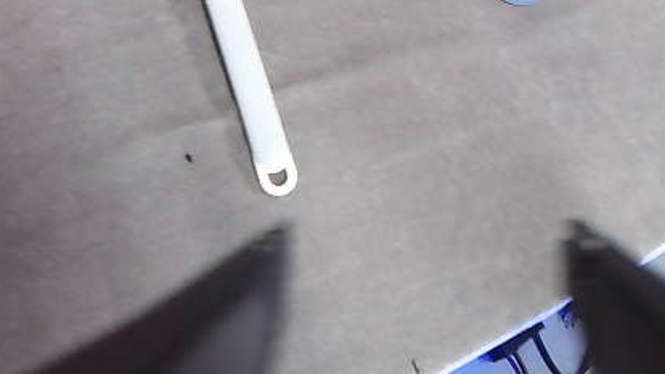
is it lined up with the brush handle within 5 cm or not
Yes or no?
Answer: no
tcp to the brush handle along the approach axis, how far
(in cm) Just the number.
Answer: 26.6
